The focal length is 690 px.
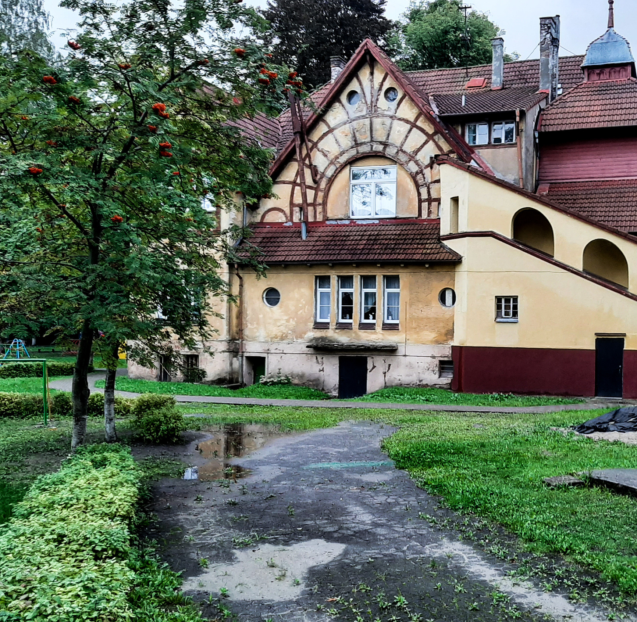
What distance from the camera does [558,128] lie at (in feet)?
86.3

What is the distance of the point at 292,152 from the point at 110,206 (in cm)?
1821

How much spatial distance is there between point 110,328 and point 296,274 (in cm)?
1692

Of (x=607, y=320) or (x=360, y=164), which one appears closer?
(x=607, y=320)

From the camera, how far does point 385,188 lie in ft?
86.3

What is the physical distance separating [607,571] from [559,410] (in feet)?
45.2

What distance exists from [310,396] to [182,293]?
1423cm

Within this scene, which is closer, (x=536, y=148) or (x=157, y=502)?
(x=157, y=502)

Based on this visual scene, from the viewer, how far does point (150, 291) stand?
1089 cm

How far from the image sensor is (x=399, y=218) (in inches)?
1023

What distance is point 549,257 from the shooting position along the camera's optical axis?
22.6 metres

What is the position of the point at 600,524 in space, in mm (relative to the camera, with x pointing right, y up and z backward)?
(3345, -2543, -8115)

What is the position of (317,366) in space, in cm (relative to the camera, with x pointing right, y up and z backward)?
(-5, -210, -2609)

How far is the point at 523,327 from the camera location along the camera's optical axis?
2289 cm

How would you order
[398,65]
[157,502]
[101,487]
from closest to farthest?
1. [101,487]
2. [157,502]
3. [398,65]

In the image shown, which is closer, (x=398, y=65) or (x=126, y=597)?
(x=126, y=597)

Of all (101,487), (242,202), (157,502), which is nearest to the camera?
(101,487)

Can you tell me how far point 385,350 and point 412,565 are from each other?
17954mm

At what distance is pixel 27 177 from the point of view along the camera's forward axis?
8.87 m

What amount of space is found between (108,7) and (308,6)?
2905 cm

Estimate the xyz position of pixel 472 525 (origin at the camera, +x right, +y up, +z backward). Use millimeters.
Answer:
(1869, -2619, -8336)

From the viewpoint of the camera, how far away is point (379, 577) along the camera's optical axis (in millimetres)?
6730

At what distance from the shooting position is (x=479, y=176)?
2319cm
